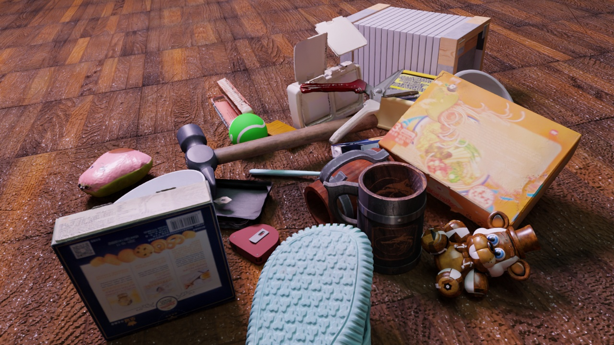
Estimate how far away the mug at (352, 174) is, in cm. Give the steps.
Opposite edges: (382, 148), (317, 223)
Real size ≈ 12.8 cm
Size in pixels = √((382 - 317)² + (223 - 148)²) = 99 px
Focal length ≈ 440 px
Depth = focal length · real size / size in pixels = 440 · 12.8 / 99 = 56.9 cm
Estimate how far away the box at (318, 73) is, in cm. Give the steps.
Opposite edges: (324, 21), (324, 122)
Real size ≈ 17.4 cm
Size in pixels = 122 - 21 = 101 px
Depth = focal length · real size / size in pixels = 440 · 17.4 / 101 = 75.8 cm
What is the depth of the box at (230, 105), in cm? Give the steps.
Opposite edges: (216, 81), (237, 116)
Real size ≈ 7.8 cm
Size in pixels = √((237 - 216)² + (116 - 81)²) = 41 px
Depth = focal length · real size / size in pixels = 440 · 7.8 / 41 = 83.7 cm
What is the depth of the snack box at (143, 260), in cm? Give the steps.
Opposite edges: (70, 281), (222, 240)
Real size ≈ 16.0 cm
Size in pixels = √((222 - 70)² + (281 - 240)²) = 157 px
Depth = focal length · real size / size in pixels = 440 · 16.0 / 157 = 44.8 cm
